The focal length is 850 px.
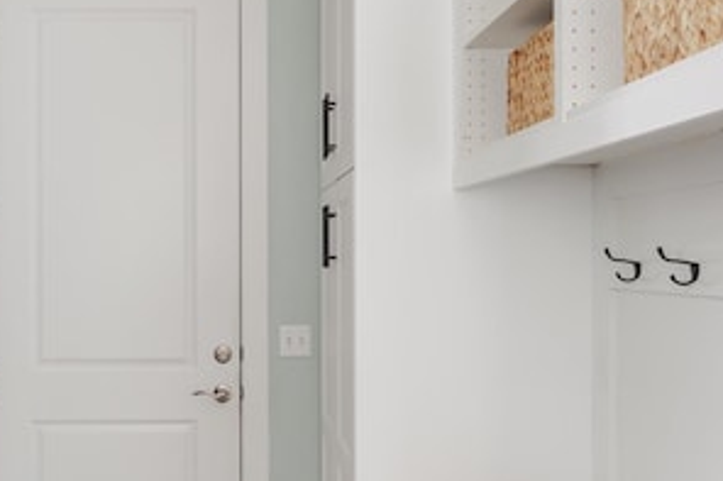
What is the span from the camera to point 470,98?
211 centimetres

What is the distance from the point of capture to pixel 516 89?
1.93 meters

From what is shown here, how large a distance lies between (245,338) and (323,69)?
902 mm

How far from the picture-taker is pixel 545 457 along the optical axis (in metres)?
2.09

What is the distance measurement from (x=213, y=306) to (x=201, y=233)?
0.24 m

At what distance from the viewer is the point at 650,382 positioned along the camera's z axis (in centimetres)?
182

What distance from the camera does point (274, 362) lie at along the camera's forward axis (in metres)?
2.78

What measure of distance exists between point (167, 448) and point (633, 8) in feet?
6.55

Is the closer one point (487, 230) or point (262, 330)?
point (487, 230)

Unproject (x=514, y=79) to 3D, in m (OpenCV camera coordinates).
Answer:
(0.33, -0.35, 1.95)

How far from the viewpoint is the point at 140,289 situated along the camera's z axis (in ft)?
8.96

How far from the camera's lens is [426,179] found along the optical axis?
6.88ft

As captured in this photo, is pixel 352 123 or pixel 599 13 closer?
pixel 599 13

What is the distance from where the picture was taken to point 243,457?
275 cm

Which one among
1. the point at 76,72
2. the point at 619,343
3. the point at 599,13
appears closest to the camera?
the point at 599,13

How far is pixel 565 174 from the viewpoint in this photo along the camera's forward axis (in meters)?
2.12

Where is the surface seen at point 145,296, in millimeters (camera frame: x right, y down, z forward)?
(-714, 185, 2731)

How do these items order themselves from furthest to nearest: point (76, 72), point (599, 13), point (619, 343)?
point (76, 72) > point (619, 343) > point (599, 13)

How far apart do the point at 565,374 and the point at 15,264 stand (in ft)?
5.65

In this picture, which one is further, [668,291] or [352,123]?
[352,123]

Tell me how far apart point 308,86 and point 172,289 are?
2.65 ft

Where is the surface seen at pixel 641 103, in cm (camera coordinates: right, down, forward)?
(38, -19, 125)

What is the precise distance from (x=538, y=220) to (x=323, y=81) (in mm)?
941
